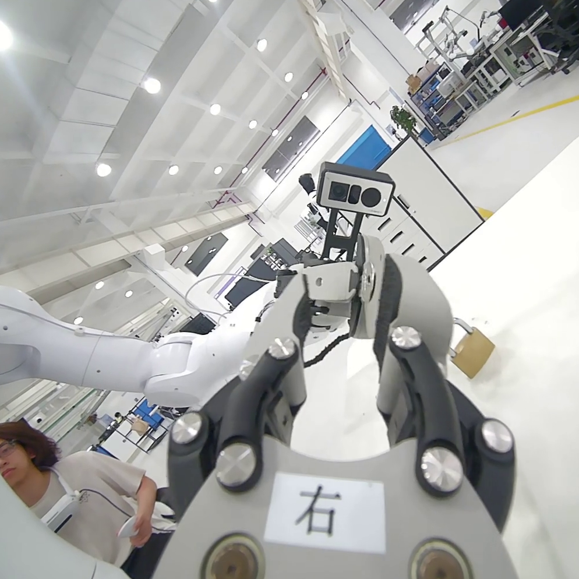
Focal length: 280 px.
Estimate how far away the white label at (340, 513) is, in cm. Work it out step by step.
Physical size ≈ 2.2 cm
Edges: (270, 507), (384, 518)
Size in pixels = √((384 - 270)² + (518 - 507)²) = 115 px
Distance from the camera = focal length × physical size / size in pixels = 280 × 2.2 / 115 = 5.4 cm
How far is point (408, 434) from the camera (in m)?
0.070
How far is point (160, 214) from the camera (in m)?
4.875
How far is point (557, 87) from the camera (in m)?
2.736
